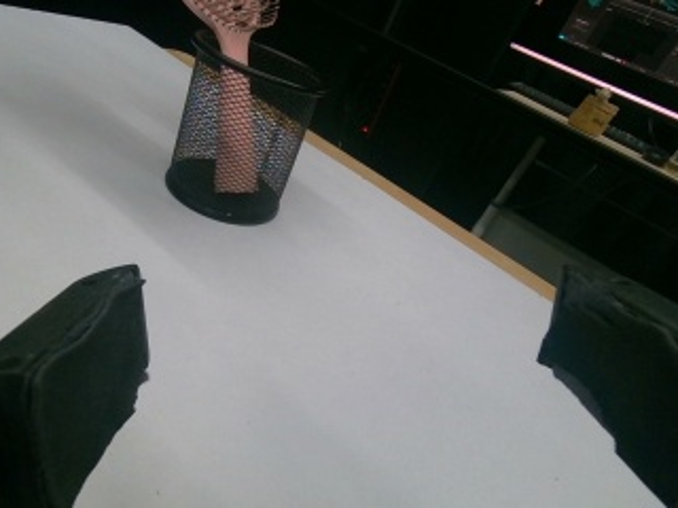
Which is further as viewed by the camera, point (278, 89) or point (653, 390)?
point (278, 89)

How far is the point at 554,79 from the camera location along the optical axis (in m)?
1.474

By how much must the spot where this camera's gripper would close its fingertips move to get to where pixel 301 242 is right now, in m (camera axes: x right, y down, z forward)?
(-0.028, -0.015, 0.211)

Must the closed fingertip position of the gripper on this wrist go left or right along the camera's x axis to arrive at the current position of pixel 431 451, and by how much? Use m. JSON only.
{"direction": "right", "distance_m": 0.041}

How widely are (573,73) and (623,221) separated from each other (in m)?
0.504

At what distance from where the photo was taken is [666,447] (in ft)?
0.218

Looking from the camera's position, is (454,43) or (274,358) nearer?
(274,358)

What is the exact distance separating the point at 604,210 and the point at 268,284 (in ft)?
5.244

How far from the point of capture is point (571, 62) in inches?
56.92

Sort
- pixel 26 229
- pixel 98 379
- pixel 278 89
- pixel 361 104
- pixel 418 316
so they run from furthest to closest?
pixel 361 104
pixel 418 316
pixel 278 89
pixel 26 229
pixel 98 379

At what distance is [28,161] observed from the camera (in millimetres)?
265

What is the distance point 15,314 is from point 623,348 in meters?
0.206

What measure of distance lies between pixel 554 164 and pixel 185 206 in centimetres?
156.5

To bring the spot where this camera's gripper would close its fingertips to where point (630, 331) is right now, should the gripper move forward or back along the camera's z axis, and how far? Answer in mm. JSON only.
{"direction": "back", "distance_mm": 41}

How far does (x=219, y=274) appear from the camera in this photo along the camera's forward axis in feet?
0.838

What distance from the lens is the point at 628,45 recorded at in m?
1.374

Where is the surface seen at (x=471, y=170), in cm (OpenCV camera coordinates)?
(47.0, -29.9, 168.2)

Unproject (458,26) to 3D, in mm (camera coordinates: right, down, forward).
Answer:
(401, -769, 1578)

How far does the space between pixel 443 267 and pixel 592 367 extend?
308 mm

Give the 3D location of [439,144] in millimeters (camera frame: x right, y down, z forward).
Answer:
(366, -401, 1721)

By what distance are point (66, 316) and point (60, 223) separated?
0.657ft

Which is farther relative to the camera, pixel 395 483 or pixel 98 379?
pixel 395 483

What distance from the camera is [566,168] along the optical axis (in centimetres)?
159.0

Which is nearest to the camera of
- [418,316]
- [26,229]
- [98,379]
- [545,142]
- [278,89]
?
[98,379]

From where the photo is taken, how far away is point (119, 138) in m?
0.336

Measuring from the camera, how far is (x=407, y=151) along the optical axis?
1806 mm

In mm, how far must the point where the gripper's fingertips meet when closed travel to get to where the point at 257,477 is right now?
100
